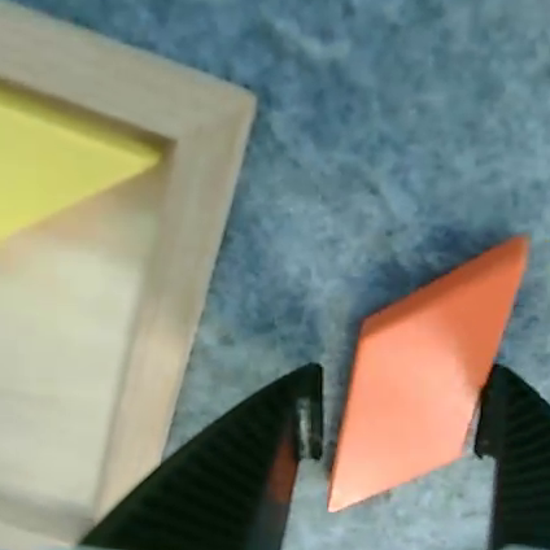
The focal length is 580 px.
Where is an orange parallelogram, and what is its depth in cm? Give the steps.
Location: (427, 350)
Endpoints: (356, 349), (479, 391)
Apparent size = sqrt((479 - 356)**2 + (391 - 349)**2) = 130 px
Actual size ~ 2.5 cm
Depth = focal length * actual size / apparent size = 580 * 2.5 / 130 = 11.2 cm
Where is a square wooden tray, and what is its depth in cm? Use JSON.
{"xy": [64, 326], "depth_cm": 11.7}
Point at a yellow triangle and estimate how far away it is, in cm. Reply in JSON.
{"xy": [17, 157], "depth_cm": 9.5}
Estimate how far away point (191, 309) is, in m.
0.11
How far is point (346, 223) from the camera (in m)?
0.11
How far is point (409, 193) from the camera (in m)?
0.10
